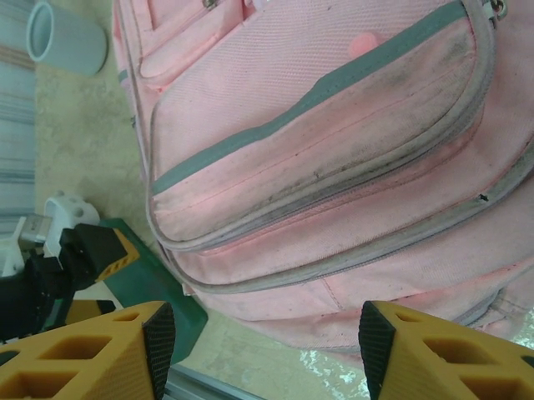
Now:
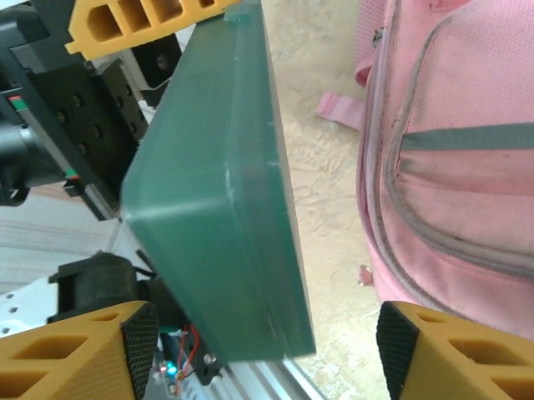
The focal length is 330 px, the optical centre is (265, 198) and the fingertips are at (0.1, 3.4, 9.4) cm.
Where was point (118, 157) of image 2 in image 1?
out of view
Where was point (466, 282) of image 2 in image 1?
[235, 256]
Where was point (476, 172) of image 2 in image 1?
[199, 188]
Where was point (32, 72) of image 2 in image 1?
out of view
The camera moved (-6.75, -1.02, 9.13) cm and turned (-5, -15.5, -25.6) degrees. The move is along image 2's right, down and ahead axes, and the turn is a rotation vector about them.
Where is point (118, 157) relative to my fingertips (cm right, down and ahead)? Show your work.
Same point in image 1: out of view, so can't triangulate
Depth by eye ≈ 16.4 cm
Right of the camera = (x - centre x) * depth / focal length = (118 - 265) * 16.4 / 330 = -7.3 cm
Down from the camera = (y - centre y) * depth / focal length = (157 - 198) * 16.4 / 330 = -2.0 cm
From the fingertips = (right, down, depth) - fingertips = (-7.3, -2.0, 16.4) - (0.1, 3.4, 9.4) = (-7.4, -5.4, 7.0) cm
Between the fingers? no
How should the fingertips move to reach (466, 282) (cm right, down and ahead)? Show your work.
Same point in image 1: (235, 256)
Lens distortion: small
Corrected for the turn = (235, 256) rotated by (5, 15.5, 25.6) degrees = (306, 229)
Disparity in x = 306 - 466 = -160 px
Pixels from centre = 306 - 265 = 41 px
Depth = (focal length * move right - pixels from centre * move ahead) / disparity = (330 * (-6.75) - 41 * 9.13) / (-160) = (-2227.5 - 374.33) / (-160) = -2601.83 / (-160) = 16.3 cm
Right of the camera ≈ 10.1 cm
Down from the camera ≈ 4.2 cm
From the fingertips = (right, down, depth) - fingertips = (10.1, 4.2, 16.3) - (0.1, 3.4, 9.4) = (10.0, 0.8, 6.9) cm
Between the fingers? no
